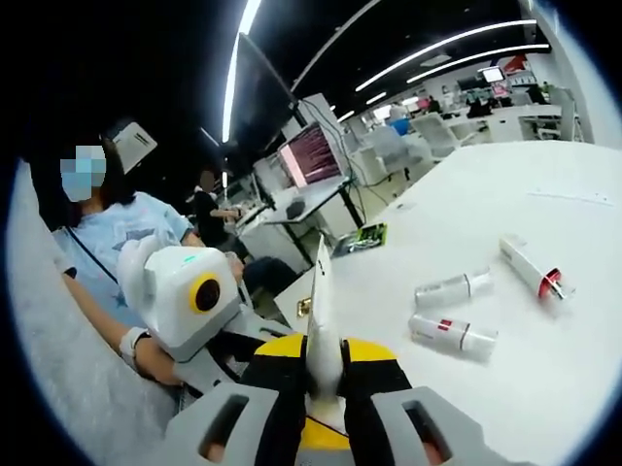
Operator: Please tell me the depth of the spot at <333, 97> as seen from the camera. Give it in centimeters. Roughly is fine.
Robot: About 454 cm.
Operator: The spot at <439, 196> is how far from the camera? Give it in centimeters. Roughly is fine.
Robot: Somewhere near 53 cm.
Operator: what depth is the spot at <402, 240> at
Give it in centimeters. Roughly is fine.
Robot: That's 45 cm.
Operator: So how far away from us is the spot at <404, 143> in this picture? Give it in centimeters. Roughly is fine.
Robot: Estimated at 235 cm.
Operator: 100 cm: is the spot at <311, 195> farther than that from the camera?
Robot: no
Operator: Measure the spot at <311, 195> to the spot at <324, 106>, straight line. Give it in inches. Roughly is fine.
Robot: Close to 178 in.
